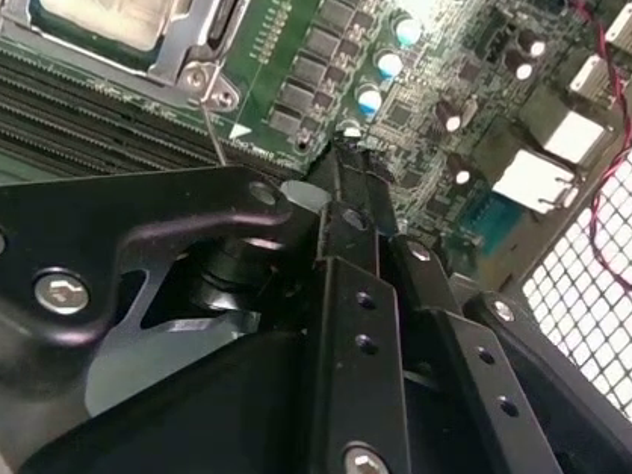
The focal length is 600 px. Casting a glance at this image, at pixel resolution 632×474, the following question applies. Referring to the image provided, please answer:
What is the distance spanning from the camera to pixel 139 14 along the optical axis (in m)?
0.185

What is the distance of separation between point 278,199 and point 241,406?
0.154ft

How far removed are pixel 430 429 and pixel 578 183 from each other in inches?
5.53

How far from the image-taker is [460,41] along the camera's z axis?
19.9cm

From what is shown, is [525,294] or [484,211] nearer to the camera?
[525,294]

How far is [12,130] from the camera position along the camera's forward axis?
212 millimetres

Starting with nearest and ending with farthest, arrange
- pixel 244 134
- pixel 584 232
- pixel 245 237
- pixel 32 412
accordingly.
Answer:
pixel 32 412 < pixel 245 237 < pixel 584 232 < pixel 244 134

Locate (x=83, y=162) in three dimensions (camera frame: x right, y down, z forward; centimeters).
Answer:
(-8.7, -2.8, 22.2)

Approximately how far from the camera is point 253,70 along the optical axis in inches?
8.00

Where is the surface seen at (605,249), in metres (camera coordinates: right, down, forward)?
(0.086, 0.004, 0.179)

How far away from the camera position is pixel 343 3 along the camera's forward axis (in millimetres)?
186

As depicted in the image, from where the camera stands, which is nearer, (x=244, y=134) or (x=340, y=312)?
(x=340, y=312)

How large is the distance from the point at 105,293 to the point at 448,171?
17.4 centimetres

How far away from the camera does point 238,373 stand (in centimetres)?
7.8

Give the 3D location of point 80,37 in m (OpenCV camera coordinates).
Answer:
(-0.077, -0.065, 0.192)

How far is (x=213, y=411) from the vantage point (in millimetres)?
71

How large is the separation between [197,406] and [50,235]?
0.094ft

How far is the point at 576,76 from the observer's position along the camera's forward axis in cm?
19.1

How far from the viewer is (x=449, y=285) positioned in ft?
0.395

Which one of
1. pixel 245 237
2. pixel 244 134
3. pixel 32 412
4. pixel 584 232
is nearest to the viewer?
pixel 32 412

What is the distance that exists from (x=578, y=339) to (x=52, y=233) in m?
0.152

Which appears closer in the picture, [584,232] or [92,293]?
[92,293]

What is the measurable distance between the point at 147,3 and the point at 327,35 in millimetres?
57
